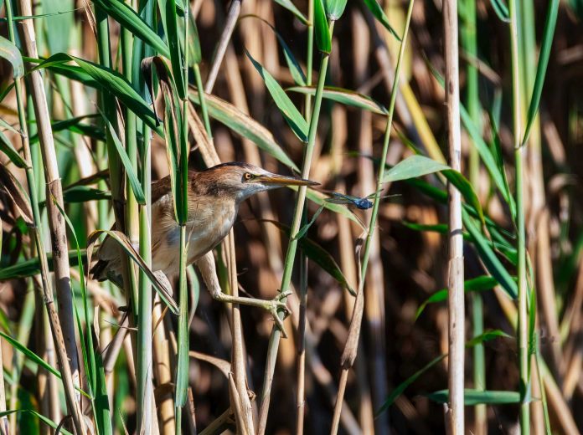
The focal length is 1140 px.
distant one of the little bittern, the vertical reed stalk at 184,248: the little bittern
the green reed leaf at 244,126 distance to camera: 121.7 cm
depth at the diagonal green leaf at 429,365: 122.6 cm
